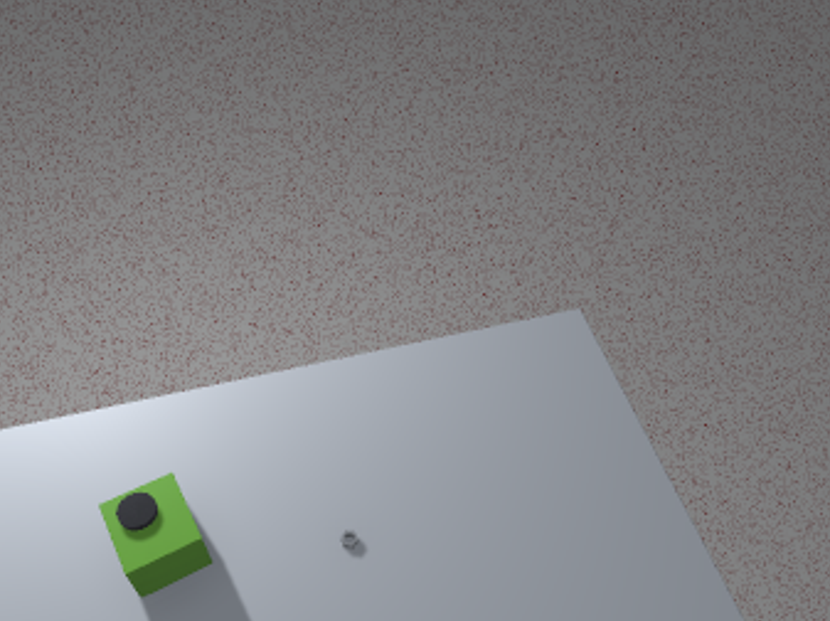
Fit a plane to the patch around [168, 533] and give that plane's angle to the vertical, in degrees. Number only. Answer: 90
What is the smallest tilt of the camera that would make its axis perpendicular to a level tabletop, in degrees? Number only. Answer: 41
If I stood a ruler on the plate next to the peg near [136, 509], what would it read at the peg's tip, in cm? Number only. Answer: 1.0
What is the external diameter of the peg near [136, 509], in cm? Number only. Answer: 4.5
